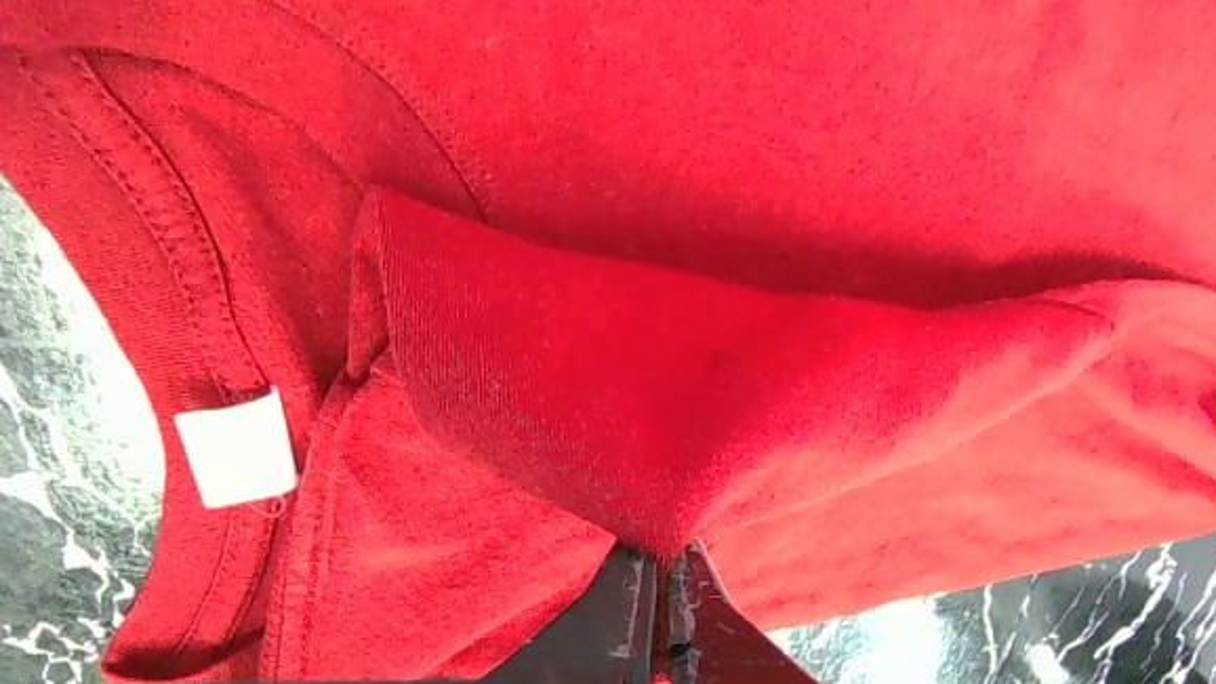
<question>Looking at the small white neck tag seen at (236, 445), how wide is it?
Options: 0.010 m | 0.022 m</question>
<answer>0.022 m</answer>
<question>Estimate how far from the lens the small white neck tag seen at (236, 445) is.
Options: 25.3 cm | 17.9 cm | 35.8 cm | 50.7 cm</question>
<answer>17.9 cm</answer>
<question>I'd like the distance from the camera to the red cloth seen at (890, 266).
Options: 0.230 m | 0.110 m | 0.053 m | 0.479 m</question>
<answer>0.230 m</answer>
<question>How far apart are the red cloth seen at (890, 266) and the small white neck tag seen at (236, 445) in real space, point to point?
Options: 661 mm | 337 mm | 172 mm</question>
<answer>172 mm</answer>
